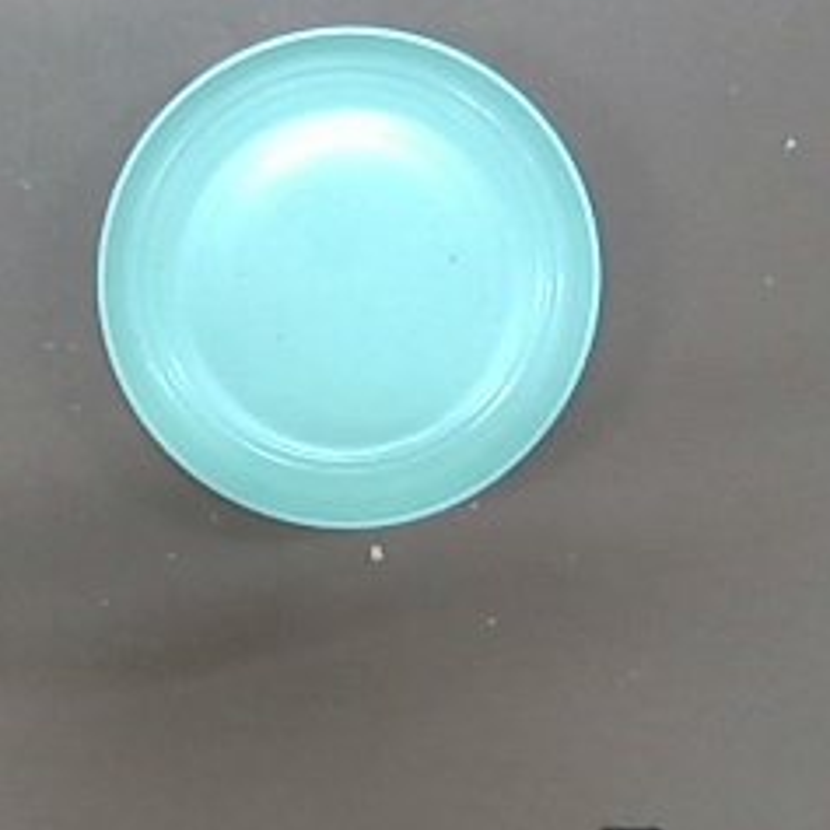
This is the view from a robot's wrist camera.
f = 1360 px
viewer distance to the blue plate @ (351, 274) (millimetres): 552
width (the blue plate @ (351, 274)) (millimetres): 197
